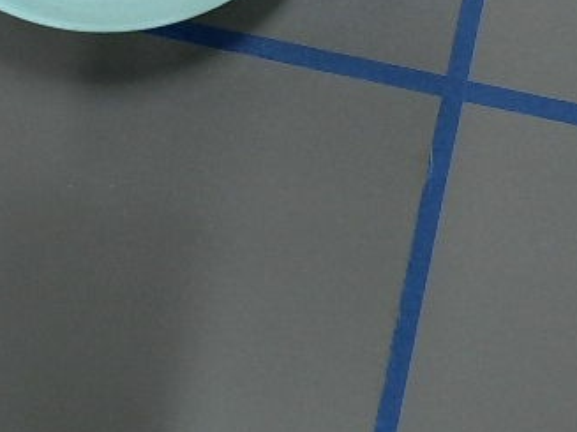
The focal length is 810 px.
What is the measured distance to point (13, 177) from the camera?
380 mm

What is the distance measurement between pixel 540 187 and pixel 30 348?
0.839 feet

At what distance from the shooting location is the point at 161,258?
0.388m

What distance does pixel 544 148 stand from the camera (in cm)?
41.0

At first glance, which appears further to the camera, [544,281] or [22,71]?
[544,281]

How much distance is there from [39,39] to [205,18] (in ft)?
0.269

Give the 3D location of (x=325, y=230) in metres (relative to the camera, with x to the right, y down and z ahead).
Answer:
(0.017, 0.007, 0.397)

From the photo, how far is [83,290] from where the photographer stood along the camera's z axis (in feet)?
1.261

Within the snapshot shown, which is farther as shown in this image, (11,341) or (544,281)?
(544,281)

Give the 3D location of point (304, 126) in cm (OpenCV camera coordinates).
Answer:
(0.7, -4.4, 39.7)

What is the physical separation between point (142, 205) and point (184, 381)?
0.282 feet

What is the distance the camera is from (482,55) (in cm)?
40.7

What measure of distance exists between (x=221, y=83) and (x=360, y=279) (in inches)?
4.54

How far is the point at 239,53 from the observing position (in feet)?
1.289

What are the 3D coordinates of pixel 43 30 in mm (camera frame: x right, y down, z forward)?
(-119, -90, 382)

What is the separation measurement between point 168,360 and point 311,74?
0.154 metres

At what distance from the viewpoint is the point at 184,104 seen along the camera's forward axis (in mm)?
390

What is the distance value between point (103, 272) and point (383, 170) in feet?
0.471

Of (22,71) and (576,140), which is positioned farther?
(576,140)

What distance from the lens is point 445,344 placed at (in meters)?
0.403

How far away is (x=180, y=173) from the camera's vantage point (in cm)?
39.0
